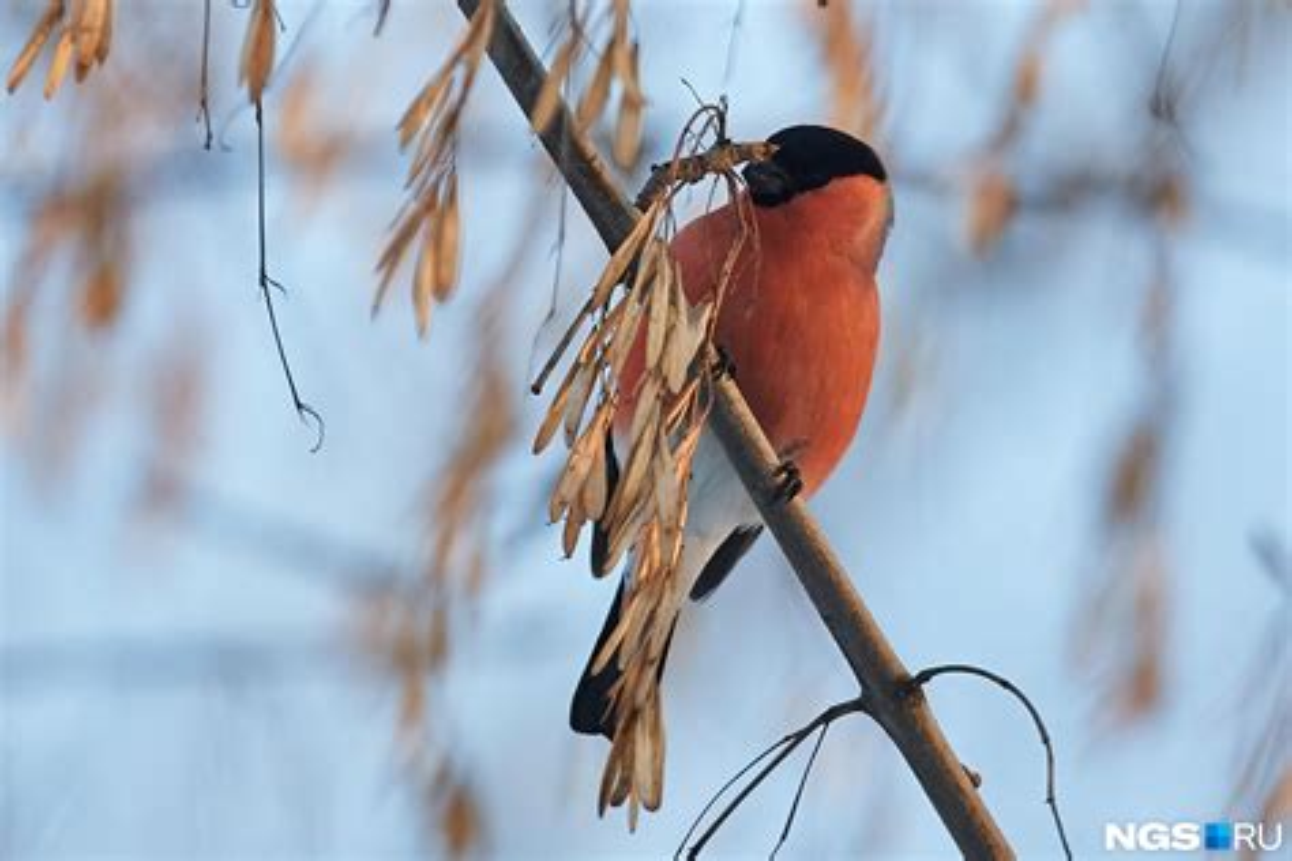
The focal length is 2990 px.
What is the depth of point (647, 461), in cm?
70.1
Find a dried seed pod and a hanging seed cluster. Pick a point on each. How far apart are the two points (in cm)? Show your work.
Dried seed pod: at (448, 241), depth ≈ 65.7 cm
Hanging seed cluster: at (644, 440), depth ≈ 69.9 cm
Difference across the image ≈ 6.2 cm
Depth difference = 69.9 - 65.7 = 4.2 cm
Total distance = sqrt(difference across the image^2 + depth difference^2) = sqrt(6.2^2 + 4.2^2) = 7.5 cm
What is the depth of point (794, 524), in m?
0.83
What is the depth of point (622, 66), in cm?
64.7
